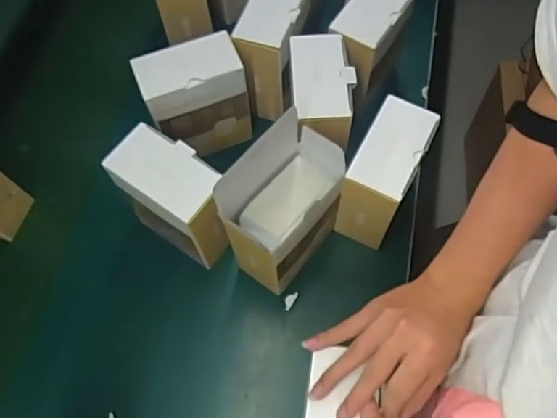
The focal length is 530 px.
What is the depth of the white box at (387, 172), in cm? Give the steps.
Opposite edges: (416, 105), (349, 238)
Physical size ≈ 18.2 cm
Size in pixels = √((416 − 349)² + (238 − 105)²) = 149 px
Distance from the camera = focal length × physical size ÷ size in pixels = 530 × 18.2 ÷ 149 = 64.7 cm
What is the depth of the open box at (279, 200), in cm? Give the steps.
Opposite edges: (341, 148), (238, 265)
Physical size ≈ 17.2 cm
Size in pixels = √((341 − 238)² + (265 − 148)²) = 156 px
Distance from the camera = focal length × physical size ÷ size in pixels = 530 × 17.2 ÷ 156 = 58.4 cm
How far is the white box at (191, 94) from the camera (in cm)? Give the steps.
Opposite edges: (179, 43), (215, 152)
Physical size ≈ 14.6 cm
Size in pixels = √((215 − 179)² + (152 − 43)²) = 115 px
Distance from the camera = focal length × physical size ÷ size in pixels = 530 × 14.6 ÷ 115 = 67.3 cm
